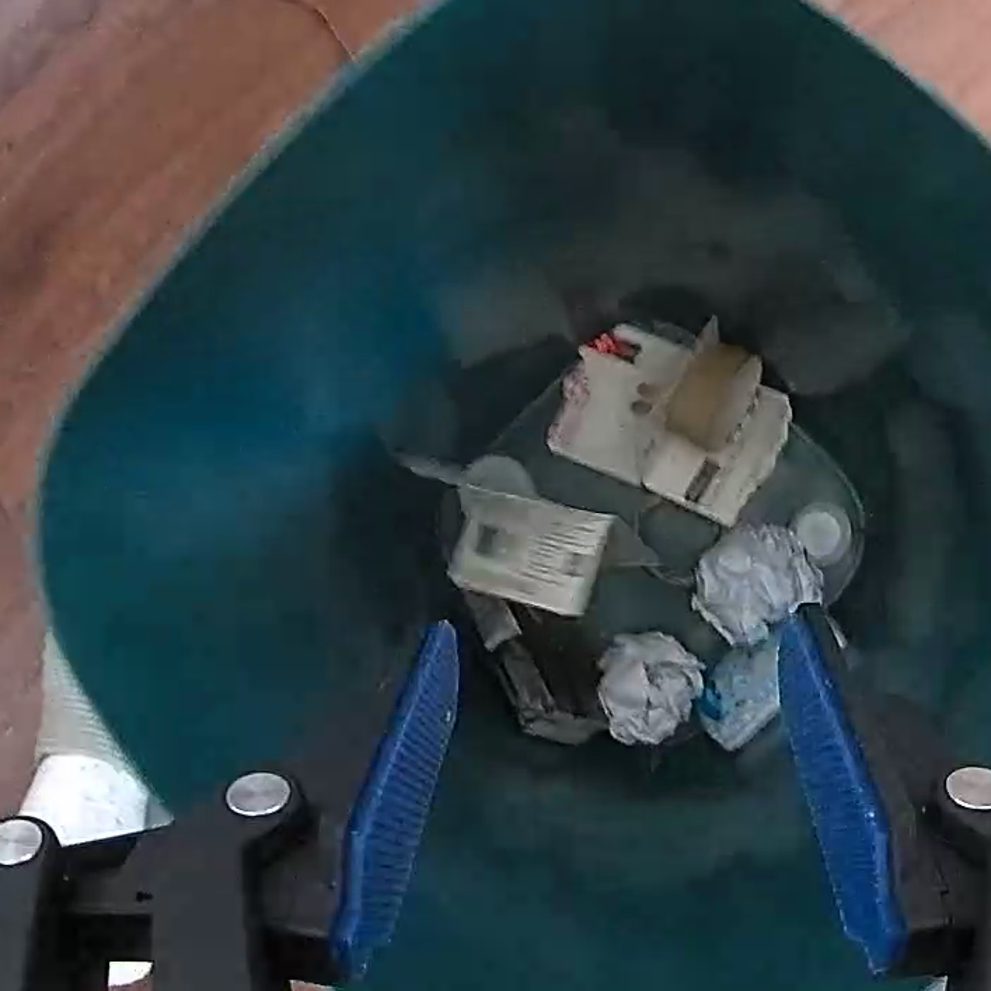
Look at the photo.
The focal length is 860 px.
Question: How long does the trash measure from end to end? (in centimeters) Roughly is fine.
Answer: 7

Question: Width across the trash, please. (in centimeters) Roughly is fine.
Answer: 5

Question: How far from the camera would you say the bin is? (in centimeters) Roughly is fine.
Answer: 23

